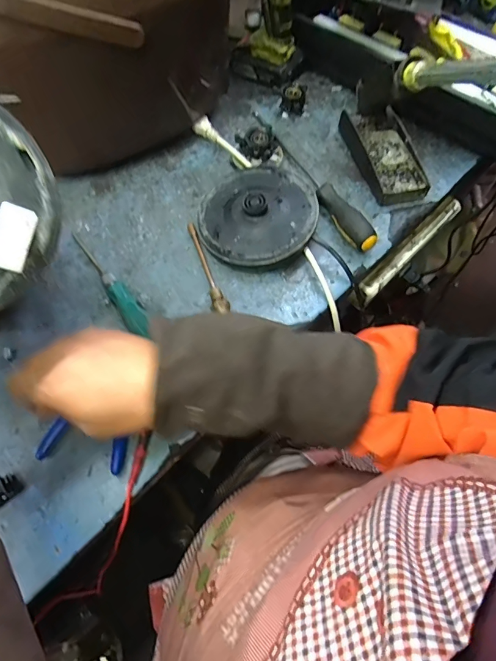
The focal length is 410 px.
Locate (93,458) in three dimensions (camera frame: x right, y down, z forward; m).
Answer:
(-0.148, 0.123, 0.396)

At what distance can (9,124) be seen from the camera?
10.23 inches

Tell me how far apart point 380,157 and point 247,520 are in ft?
1.661

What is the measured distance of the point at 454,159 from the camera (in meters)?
0.592

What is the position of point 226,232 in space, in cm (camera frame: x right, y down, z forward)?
(-2.6, -11.9, 49.9)

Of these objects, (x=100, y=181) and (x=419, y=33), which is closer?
(x=100, y=181)

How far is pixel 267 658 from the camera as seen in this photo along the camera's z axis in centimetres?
21.7

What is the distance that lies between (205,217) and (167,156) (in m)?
0.150

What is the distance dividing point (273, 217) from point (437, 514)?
36.5cm

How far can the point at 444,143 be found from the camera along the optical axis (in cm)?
60.6

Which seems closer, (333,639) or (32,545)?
(333,639)

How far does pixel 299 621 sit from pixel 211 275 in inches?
14.12

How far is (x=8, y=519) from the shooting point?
1.211 ft

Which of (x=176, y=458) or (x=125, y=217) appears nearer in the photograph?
(x=176, y=458)

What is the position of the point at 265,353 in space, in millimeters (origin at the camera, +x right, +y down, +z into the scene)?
(14, 18, 330)

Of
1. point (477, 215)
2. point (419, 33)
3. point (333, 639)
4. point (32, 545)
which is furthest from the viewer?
point (477, 215)

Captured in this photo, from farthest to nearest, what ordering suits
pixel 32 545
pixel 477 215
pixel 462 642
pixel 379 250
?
1. pixel 477 215
2. pixel 379 250
3. pixel 32 545
4. pixel 462 642

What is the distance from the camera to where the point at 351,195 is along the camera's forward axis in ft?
1.842

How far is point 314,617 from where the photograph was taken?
21.3 cm

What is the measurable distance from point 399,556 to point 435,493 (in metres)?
0.074

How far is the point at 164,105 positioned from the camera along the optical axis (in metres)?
0.576

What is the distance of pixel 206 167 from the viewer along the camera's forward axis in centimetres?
58.0

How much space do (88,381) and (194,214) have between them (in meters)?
0.294
